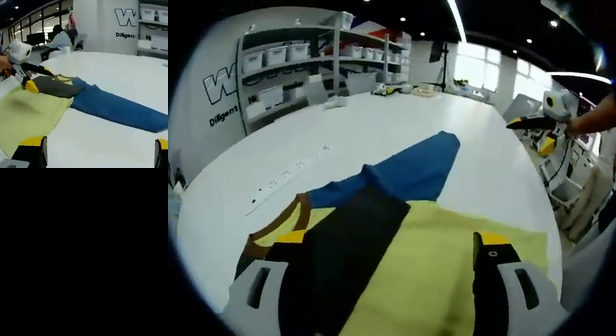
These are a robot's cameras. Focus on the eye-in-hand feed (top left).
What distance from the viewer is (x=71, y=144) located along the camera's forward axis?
8.71 inches

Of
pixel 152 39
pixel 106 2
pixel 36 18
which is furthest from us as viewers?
pixel 36 18

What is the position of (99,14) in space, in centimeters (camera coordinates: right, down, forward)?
(31.0, -168.4, 230.1)

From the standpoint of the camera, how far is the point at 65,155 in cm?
19.4

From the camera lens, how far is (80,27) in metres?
2.56

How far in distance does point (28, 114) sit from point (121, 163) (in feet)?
1.00

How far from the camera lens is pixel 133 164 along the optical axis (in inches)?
6.12

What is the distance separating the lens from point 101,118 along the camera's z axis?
29.0 centimetres

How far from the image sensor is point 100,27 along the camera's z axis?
2.47 meters

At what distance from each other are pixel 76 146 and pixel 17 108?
27.3cm

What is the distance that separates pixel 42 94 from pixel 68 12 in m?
3.83

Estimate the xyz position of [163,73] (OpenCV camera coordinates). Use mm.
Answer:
(476, -69, 544)

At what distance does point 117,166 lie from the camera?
0.16 meters

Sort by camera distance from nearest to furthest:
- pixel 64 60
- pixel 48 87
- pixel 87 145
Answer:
pixel 87 145 < pixel 48 87 < pixel 64 60

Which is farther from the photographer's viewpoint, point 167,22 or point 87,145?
point 167,22

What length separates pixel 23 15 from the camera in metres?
4.02

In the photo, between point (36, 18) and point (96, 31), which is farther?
point (36, 18)

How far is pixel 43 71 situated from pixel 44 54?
2112 mm

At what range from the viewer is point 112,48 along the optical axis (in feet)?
8.65

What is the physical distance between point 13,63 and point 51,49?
2.19m

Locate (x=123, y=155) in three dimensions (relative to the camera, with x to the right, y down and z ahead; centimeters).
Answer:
(7.5, 14.4, 17.8)

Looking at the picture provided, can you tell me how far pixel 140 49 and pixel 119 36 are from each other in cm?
84.5

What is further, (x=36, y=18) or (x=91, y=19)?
(x=36, y=18)
